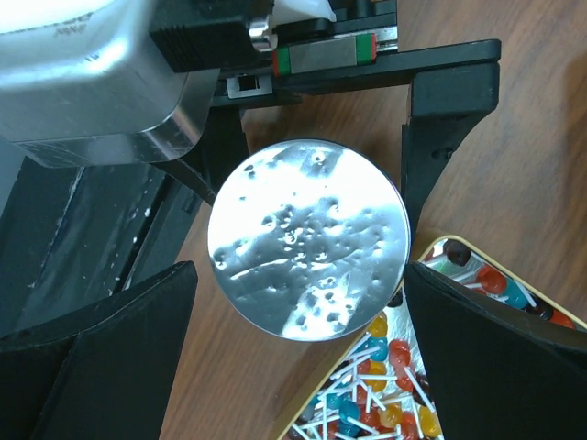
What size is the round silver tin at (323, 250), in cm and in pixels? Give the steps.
Physical span ≈ 8.1 cm
Endpoints: (225, 184), (391, 295)
Span in pixels = √((391 - 225)² + (295 - 184)²) = 200 px
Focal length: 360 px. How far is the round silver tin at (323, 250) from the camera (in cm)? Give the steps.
Distance from the camera = focal length × physical span / span in pixels = 360 × 8.1 / 200 = 14.6 cm
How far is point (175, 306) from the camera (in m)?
0.126
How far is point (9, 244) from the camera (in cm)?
28.5
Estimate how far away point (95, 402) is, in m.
0.078
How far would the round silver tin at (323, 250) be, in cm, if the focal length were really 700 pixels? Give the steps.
Distance from the camera = focal length × physical span / span in pixels = 700 × 8.1 / 200 = 28.4 cm
